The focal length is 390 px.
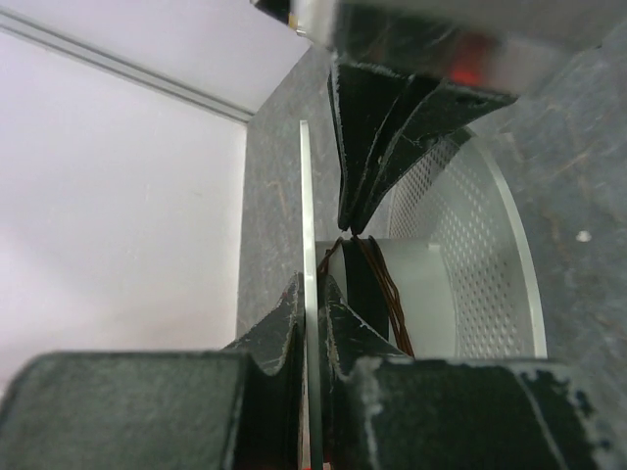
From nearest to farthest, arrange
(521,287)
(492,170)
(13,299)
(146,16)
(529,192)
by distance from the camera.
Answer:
(521,287) < (492,170) < (529,192) < (13,299) < (146,16)

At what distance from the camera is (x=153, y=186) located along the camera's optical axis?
2.323 ft

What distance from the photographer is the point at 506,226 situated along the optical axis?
13.2 cm

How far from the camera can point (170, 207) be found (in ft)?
2.342

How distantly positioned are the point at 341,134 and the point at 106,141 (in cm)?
68.1

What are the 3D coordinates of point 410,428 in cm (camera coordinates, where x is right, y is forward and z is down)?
(0.8, 3.5, 1.8)

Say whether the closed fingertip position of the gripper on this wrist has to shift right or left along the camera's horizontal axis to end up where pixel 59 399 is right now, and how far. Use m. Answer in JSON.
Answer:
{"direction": "left", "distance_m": 0.019}

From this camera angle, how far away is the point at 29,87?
0.638 m

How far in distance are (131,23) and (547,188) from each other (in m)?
0.707

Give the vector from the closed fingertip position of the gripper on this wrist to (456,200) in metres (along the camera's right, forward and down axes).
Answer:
(0.062, 0.018, -0.035)

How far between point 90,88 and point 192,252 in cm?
35.4

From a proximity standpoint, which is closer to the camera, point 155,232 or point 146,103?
point 155,232

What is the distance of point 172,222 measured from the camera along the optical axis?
70.6 cm

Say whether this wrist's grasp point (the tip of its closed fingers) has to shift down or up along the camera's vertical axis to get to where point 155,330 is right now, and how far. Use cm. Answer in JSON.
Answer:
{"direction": "down", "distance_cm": 13.6}

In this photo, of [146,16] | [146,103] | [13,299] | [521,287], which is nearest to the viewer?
[521,287]

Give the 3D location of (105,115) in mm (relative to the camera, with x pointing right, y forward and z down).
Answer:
(-393, 698, -222)

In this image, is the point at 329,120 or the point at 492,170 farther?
the point at 329,120

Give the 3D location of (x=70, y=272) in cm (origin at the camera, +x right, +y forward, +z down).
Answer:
(-38.4, 58.5, 5.7)

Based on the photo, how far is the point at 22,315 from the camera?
534 mm

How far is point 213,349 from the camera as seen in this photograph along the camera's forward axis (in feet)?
2.203

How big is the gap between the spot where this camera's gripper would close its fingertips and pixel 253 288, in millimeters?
517

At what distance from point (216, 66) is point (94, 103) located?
0.764 ft

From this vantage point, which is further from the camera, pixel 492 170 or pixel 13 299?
pixel 13 299

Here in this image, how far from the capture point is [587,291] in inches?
9.63

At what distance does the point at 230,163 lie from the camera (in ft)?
2.701

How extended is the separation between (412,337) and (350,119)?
0.092 meters

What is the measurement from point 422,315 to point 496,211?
5.4 centimetres
